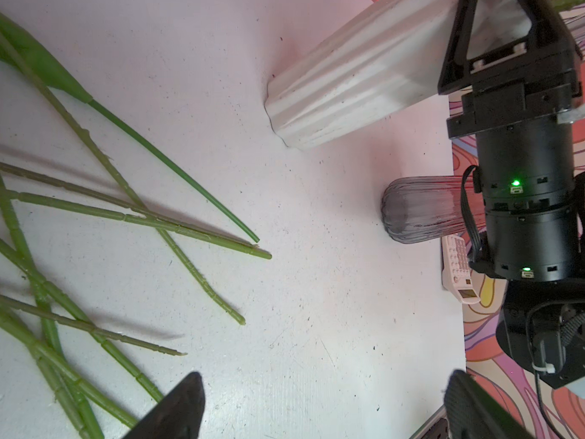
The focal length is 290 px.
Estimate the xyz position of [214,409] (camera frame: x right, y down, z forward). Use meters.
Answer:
(-0.066, 0.156, 0.256)

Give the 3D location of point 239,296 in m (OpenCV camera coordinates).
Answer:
(-0.048, 0.070, 0.282)

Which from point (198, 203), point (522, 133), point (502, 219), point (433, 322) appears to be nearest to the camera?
point (522, 133)

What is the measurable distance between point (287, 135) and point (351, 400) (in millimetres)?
327

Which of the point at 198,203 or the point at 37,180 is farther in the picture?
the point at 198,203

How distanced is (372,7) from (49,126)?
23.8cm

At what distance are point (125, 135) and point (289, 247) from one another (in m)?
0.178

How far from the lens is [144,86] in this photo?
0.247 metres

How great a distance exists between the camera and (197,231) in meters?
0.248

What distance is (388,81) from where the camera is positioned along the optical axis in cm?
21.9

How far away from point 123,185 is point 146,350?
11.6cm

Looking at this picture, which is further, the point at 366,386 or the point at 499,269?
the point at 366,386

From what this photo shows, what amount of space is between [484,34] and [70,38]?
28.0cm

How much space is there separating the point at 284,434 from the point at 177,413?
0.876 ft

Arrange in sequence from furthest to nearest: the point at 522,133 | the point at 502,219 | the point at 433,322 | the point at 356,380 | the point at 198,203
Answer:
the point at 433,322 > the point at 356,380 > the point at 198,203 > the point at 502,219 > the point at 522,133

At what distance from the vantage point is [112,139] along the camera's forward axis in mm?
229

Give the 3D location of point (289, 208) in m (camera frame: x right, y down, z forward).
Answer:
(-0.001, -0.011, 0.331)

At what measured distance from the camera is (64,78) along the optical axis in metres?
0.208

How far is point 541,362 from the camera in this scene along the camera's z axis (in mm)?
191

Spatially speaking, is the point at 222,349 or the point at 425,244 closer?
the point at 222,349

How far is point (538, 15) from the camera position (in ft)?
0.498

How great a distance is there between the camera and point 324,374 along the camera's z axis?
0.342 meters

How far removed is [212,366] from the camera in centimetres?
25.8
